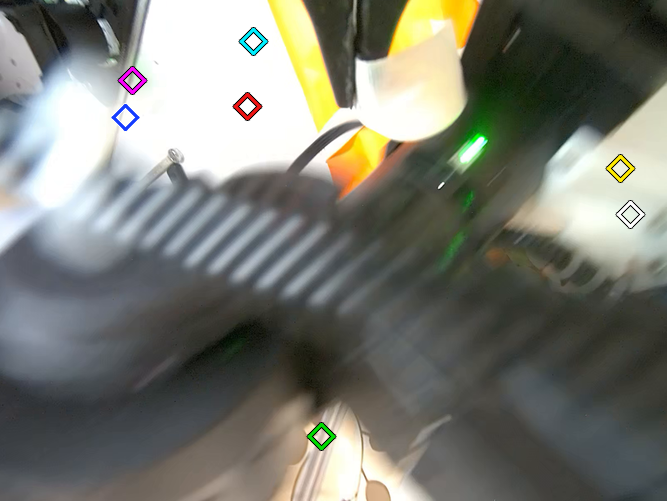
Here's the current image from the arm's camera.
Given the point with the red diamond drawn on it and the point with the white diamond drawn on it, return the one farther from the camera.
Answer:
the point with the red diamond drawn on it
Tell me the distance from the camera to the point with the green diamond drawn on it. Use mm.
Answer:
699 mm
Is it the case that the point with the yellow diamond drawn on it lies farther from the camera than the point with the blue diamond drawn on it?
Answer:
no
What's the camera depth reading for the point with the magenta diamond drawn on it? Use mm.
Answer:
435 mm
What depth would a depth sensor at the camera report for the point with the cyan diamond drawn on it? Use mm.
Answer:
337 mm
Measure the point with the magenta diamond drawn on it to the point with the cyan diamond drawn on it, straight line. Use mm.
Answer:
225 mm
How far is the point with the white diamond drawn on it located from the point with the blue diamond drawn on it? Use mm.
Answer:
714 mm
